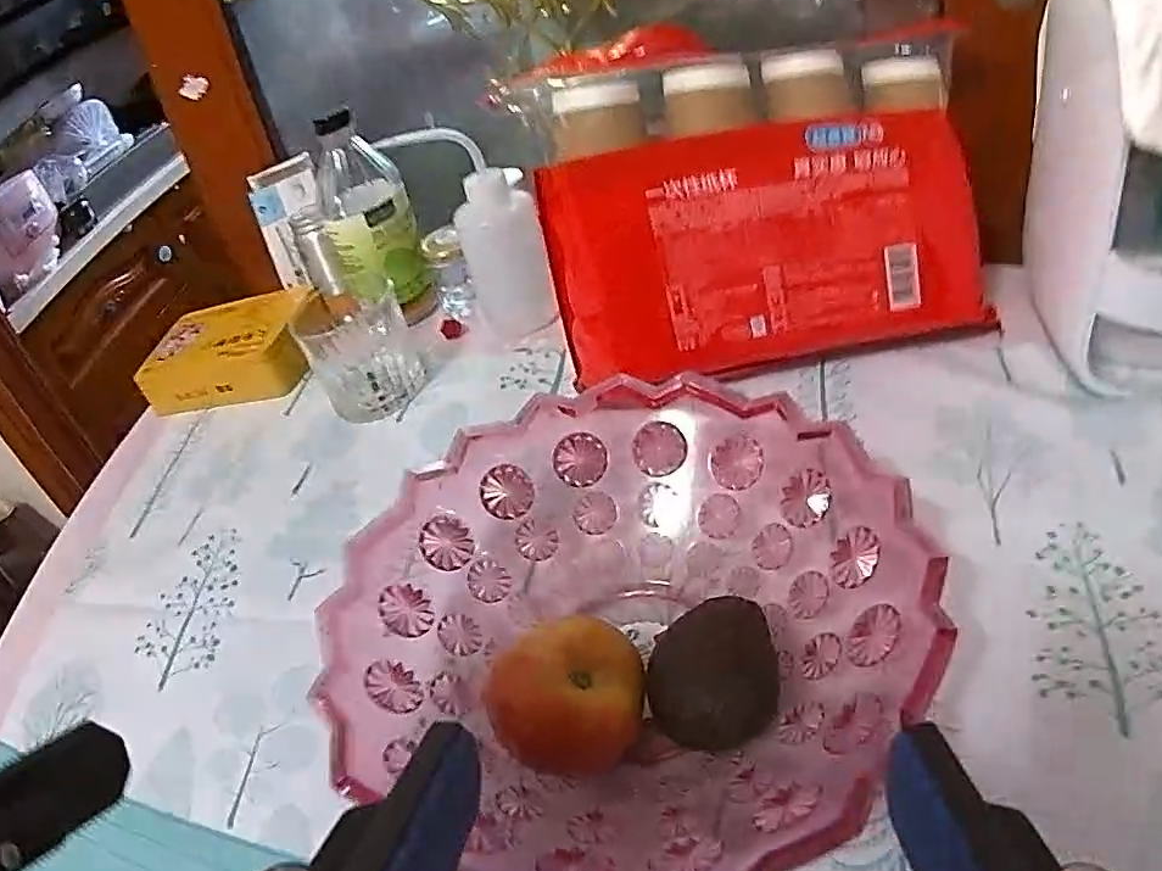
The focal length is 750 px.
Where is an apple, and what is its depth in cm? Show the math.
Location: (568, 686)
Edges: (482, 696), (642, 696)
Size in the image = 642 - 482 = 160 px
Actual size ≈ 6.7 cm
Depth = focal length * actual size / size in the image = 750 * 6.7 / 160 = 31.4 cm
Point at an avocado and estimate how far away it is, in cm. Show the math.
Location: (710, 675)
Edges: (700, 606), (723, 749)
Size in the image = sqrt((723 - 700)^2 + (749 - 606)^2) = 145 px
Actual size ≈ 6.2 cm
Depth = focal length * actual size / size in the image = 750 * 6.2 / 145 = 32.1 cm
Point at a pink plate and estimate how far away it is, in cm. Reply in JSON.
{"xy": [629, 504], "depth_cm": 40.3}
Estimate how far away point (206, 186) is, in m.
0.59
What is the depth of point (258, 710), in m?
0.37
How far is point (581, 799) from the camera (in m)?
0.31
